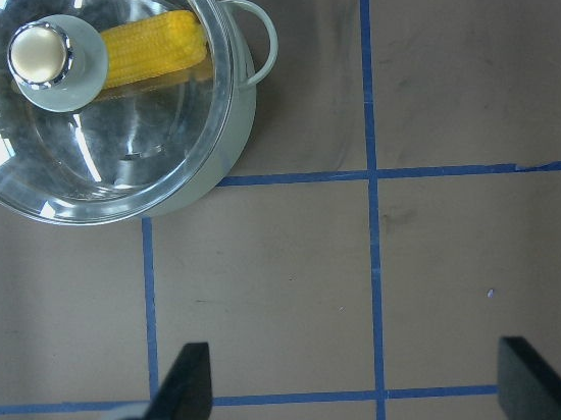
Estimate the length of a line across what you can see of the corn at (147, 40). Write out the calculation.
Real span ~ 4.9 cm
Endpoints: (142, 20), (157, 76)
Span in pixels = sqrt((157 - 142)**2 + (76 - 20)**2) = 58 px
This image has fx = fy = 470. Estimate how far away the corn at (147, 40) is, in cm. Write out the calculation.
Distance = focal length * real span / span in pixels = 470 * 4.9 / 58 = 39.7 cm
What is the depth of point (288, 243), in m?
0.50
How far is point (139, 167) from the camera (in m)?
0.44
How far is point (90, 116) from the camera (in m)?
0.45
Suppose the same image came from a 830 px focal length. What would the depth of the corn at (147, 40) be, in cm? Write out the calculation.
Distance = focal length * real span / span in pixels = 830 * 4.9 / 58 = 70.1 cm
